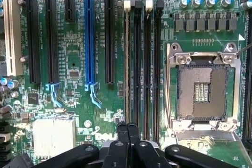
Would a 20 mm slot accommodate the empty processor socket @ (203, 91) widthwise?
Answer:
No
